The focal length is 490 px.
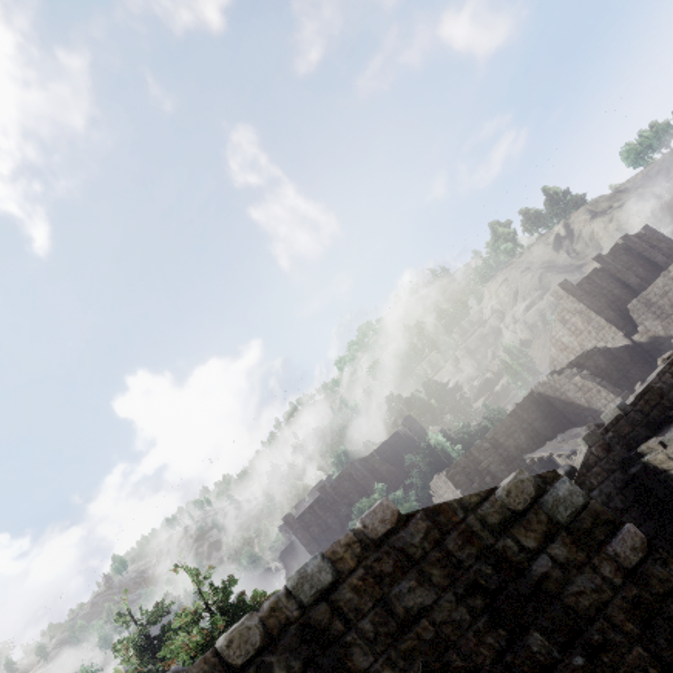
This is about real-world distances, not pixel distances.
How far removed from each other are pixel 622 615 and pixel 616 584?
1.20 feet

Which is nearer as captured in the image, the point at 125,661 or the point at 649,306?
the point at 125,661

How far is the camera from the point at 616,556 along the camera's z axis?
275 inches

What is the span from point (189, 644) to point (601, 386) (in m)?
29.8

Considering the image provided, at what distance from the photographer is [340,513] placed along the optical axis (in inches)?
2106

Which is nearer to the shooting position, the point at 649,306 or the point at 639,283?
the point at 649,306

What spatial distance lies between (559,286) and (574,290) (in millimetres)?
1274

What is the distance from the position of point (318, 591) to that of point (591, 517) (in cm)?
399

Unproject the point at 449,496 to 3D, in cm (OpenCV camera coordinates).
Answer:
(775, 1133, 3517)

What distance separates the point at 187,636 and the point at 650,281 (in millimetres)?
47323

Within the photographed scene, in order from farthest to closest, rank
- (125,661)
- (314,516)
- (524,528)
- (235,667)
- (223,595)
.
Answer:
(314,516) → (125,661) → (223,595) → (524,528) → (235,667)

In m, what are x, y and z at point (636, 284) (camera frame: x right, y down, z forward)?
(25.13, -4.19, 45.10)

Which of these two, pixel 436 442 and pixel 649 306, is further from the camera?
pixel 436 442

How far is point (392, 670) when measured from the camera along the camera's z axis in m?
6.07

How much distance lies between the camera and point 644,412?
15.2 meters

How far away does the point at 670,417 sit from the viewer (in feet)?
48.2

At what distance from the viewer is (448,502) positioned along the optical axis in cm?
720

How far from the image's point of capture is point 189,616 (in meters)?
13.3

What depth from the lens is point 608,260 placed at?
46.4 m

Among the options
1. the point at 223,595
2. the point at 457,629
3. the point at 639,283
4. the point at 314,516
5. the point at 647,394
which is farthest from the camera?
the point at 314,516

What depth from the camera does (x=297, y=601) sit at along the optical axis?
636 cm

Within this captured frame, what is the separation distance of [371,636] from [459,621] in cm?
116

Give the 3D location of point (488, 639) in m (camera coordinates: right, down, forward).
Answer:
(1.90, 3.88, 6.35)
